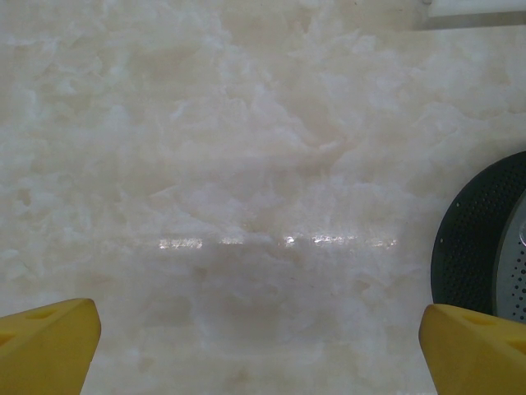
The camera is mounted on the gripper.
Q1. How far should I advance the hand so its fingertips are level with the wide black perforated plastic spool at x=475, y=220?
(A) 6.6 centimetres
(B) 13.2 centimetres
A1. B

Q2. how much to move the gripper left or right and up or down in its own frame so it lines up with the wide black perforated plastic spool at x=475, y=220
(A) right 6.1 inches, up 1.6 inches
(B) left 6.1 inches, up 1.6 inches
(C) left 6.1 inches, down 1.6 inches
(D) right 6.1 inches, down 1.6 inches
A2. D

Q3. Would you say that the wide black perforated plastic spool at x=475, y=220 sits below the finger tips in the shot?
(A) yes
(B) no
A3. B

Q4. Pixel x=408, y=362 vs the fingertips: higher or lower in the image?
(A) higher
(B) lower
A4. B

